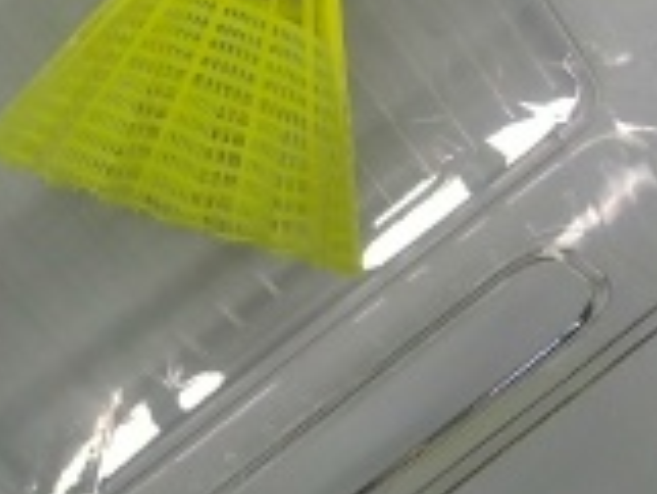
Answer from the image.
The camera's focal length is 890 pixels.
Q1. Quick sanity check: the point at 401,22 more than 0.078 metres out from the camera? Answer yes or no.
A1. Yes.

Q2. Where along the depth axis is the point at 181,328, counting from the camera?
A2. 19.0 centimetres.

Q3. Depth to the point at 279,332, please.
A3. 19.3 centimetres.

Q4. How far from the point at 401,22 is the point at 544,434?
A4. 10.2 centimetres.

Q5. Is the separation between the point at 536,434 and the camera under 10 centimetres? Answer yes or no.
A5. No.

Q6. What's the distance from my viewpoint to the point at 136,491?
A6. 20.0 centimetres.

